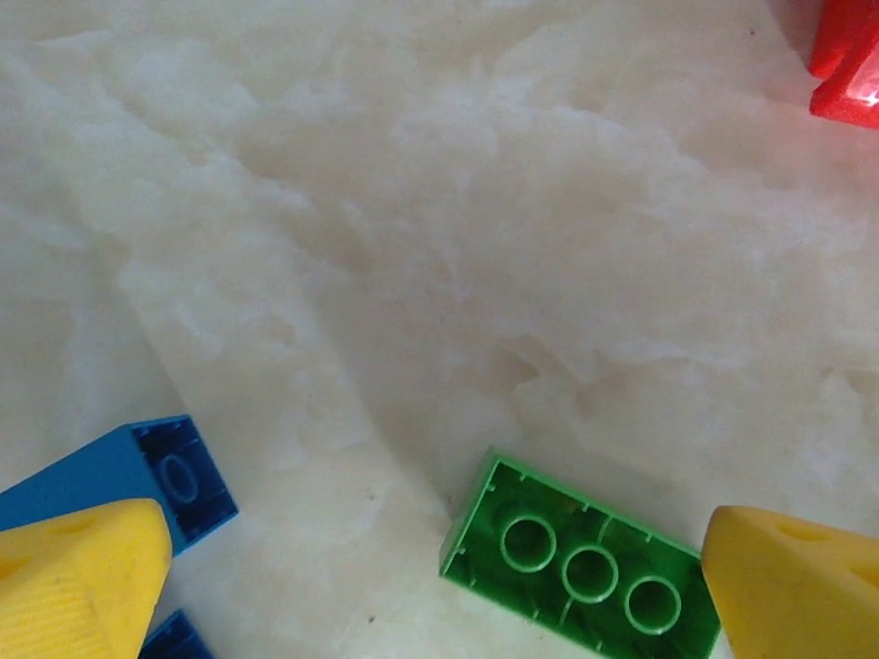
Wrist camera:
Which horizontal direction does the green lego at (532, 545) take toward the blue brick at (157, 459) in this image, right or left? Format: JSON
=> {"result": "left"}
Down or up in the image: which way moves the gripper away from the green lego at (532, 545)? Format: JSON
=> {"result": "up"}
